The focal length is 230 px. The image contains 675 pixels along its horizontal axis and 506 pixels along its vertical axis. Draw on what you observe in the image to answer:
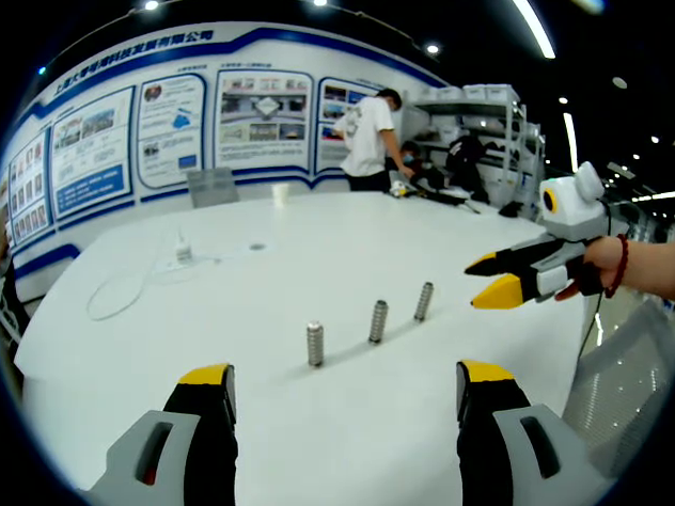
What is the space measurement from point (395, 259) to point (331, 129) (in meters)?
2.17

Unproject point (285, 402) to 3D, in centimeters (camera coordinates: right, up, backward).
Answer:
(-4.9, -13.8, -17.3)

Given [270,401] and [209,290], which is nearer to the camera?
[270,401]

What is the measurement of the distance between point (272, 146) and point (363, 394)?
87.61 inches

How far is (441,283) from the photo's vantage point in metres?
0.38

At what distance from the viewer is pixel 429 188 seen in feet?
4.45

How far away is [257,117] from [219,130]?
14.91 inches

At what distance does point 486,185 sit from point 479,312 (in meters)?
2.30

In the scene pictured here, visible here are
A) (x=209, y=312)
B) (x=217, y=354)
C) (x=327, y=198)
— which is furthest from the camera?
(x=327, y=198)

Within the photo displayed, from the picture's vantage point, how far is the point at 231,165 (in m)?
1.84

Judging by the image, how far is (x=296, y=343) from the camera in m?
0.25

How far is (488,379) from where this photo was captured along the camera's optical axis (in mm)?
71

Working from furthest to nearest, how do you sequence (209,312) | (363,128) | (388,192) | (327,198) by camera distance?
(363,128)
(388,192)
(327,198)
(209,312)

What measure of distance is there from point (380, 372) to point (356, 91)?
2710 mm

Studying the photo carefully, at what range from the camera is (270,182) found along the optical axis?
211.2 cm

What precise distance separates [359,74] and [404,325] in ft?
9.05

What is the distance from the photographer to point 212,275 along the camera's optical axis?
371 mm

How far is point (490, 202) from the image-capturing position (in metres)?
1.94

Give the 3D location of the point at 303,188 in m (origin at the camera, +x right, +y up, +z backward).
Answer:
(-0.358, 0.687, -2.324)

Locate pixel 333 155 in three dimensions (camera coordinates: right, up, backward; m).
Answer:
(-0.044, 1.069, -2.318)

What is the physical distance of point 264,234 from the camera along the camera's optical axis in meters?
0.58

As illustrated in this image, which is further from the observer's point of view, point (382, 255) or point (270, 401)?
point (382, 255)

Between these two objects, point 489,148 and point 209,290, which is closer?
point 209,290
